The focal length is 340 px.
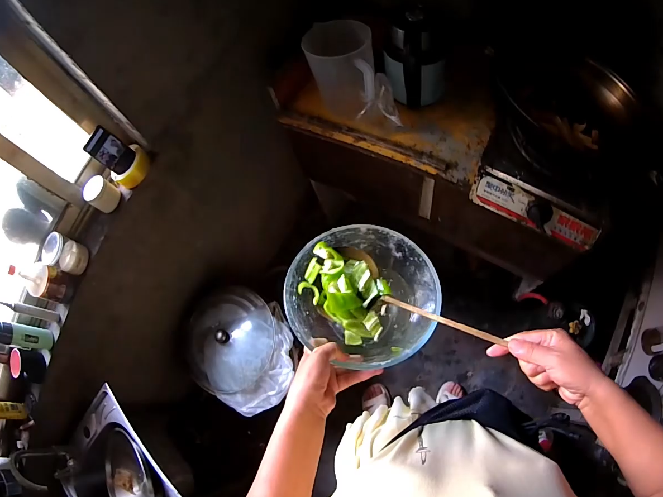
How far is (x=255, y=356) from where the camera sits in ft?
3.224

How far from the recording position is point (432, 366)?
1.305 meters

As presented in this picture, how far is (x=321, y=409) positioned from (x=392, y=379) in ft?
3.846

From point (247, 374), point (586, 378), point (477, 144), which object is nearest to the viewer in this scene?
point (586, 378)

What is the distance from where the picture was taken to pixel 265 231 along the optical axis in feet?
5.253

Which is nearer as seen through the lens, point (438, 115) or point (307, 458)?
point (307, 458)

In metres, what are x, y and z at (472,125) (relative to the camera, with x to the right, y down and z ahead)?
(0.336, -0.309, 0.751)

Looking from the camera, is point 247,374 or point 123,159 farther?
point 247,374

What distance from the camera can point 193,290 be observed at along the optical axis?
4.097ft

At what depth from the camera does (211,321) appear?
111.4 centimetres

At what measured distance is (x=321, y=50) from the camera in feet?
2.166

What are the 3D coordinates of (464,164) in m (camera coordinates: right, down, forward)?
(0.296, -0.196, 0.721)

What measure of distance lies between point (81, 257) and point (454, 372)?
4.547 feet

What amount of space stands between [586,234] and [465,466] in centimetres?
51.6

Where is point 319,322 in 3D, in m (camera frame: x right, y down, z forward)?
(-0.021, 0.121, 0.559)

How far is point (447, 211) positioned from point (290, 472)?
0.744 m

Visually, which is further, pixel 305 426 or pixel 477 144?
pixel 477 144

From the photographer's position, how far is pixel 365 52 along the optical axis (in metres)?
0.632

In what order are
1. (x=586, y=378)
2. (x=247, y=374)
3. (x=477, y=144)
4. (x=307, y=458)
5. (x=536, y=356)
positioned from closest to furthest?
(x=586, y=378) → (x=536, y=356) → (x=307, y=458) → (x=477, y=144) → (x=247, y=374)

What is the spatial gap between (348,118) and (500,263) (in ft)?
2.119

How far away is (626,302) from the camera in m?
0.912

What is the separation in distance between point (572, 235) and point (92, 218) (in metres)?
1.127

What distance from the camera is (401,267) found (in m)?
0.571
